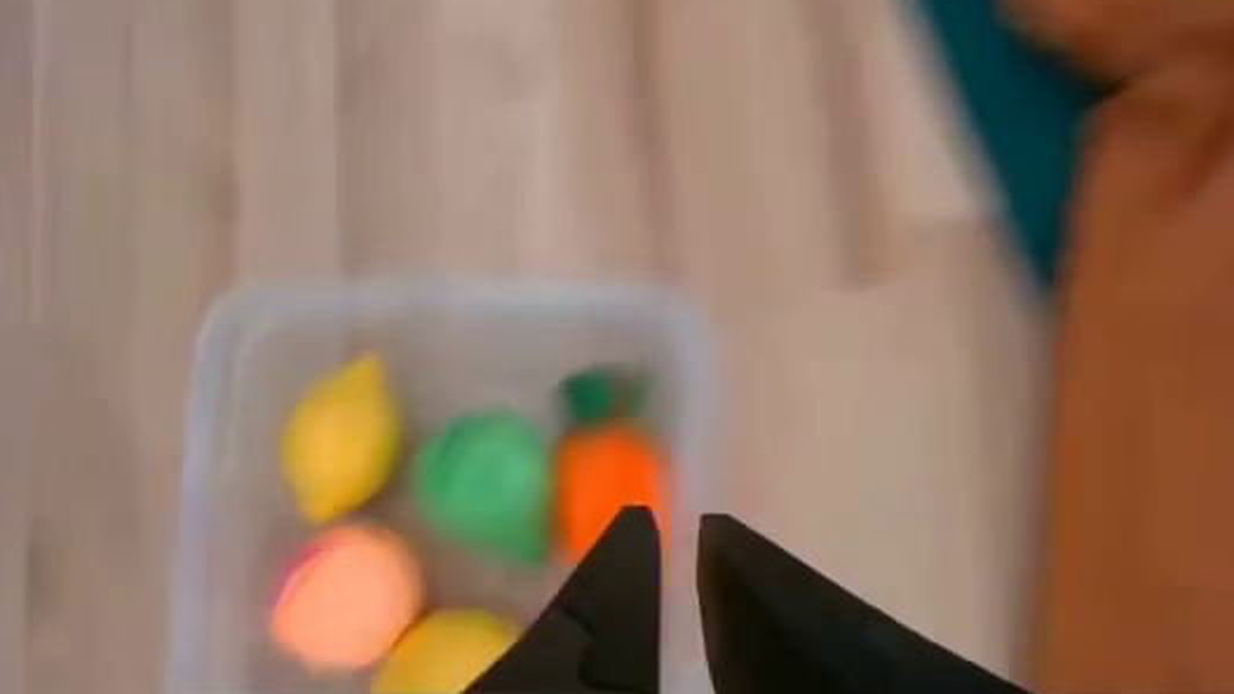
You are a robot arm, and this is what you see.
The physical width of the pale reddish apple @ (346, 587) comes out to 5.4cm.
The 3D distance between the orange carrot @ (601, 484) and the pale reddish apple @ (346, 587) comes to 9.3cm.
